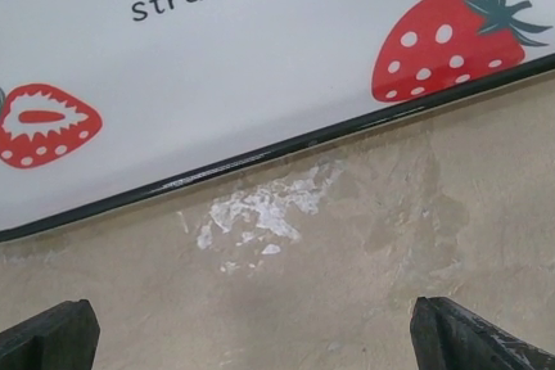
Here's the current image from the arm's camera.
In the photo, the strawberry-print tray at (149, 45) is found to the left of the gripper.
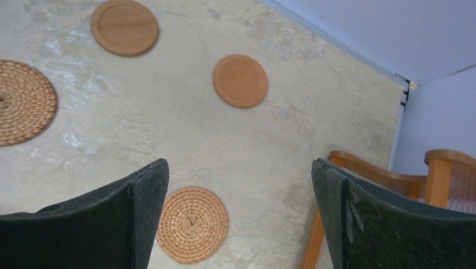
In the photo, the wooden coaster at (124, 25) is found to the left of the gripper.
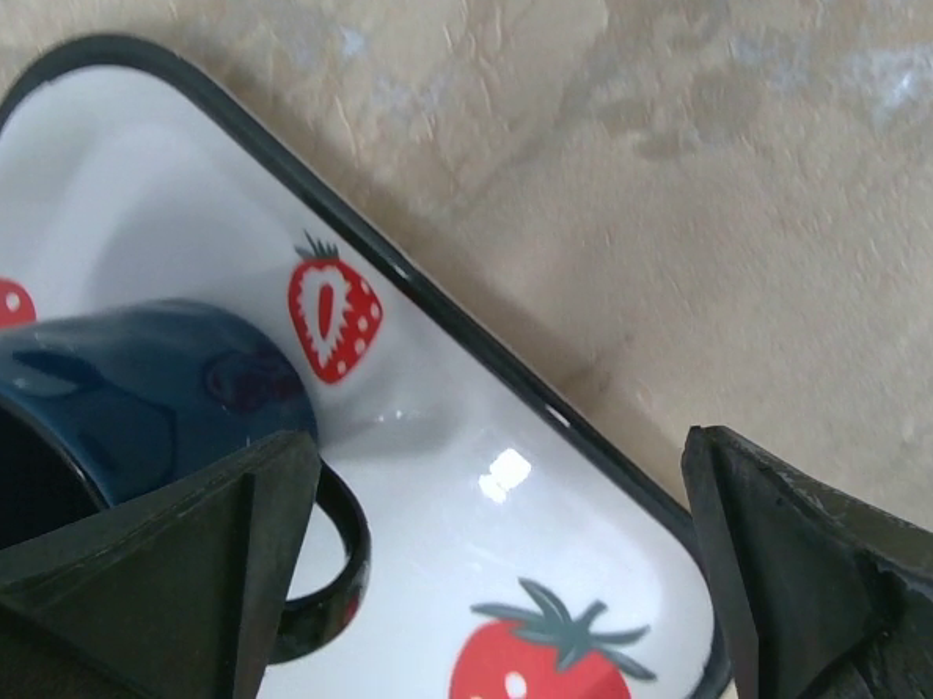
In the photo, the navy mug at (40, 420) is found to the left of the gripper.
